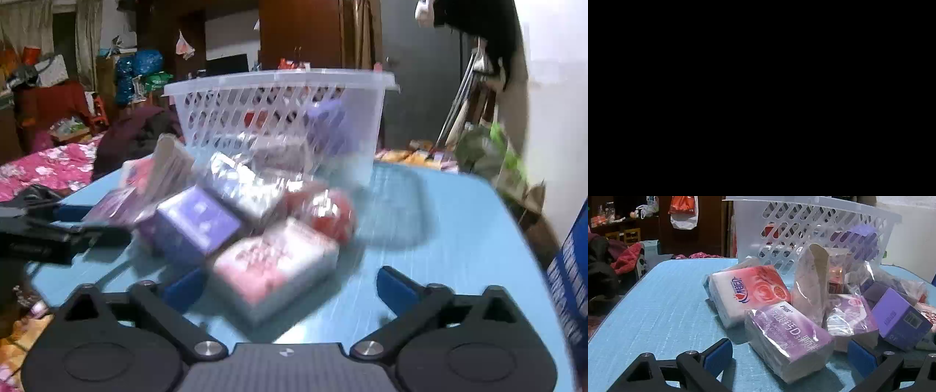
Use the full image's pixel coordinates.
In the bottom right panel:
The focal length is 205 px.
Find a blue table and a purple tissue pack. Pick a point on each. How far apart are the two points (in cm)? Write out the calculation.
Blue table: at (660, 319), depth ≈ 18.3 cm
Purple tissue pack: at (789, 336), depth ≈ 13.2 cm
Difference in the image plane ≈ 13.5 cm
Depth difference = 18.3 - 13.2 = 5.1 cm
Distance = sqrt(difference in the image plane^2 + depth difference^2) = sqrt(13.5^2 + 5.1^2) = 14.4 cm
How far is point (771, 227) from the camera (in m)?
0.26
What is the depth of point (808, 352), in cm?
12.2
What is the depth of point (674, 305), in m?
0.21
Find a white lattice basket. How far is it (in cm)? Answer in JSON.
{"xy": [806, 220], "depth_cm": 25.4}
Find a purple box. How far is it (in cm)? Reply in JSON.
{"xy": [902, 319], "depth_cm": 14.7}
